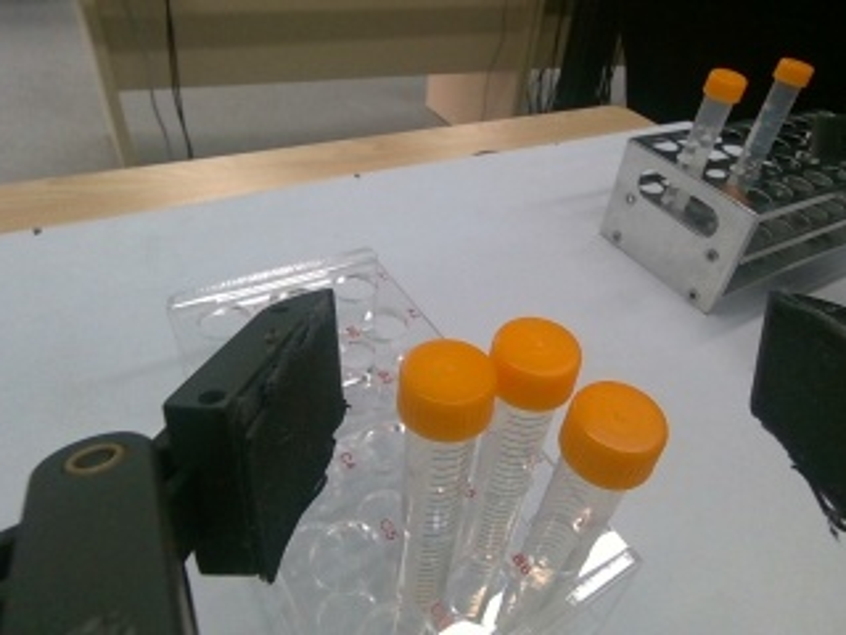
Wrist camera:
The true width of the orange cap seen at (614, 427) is 20 mm.
